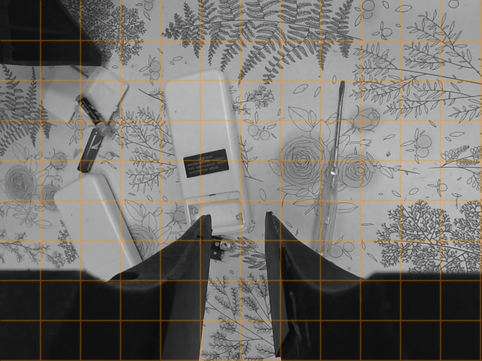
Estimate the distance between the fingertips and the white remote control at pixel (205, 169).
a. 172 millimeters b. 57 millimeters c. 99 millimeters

c

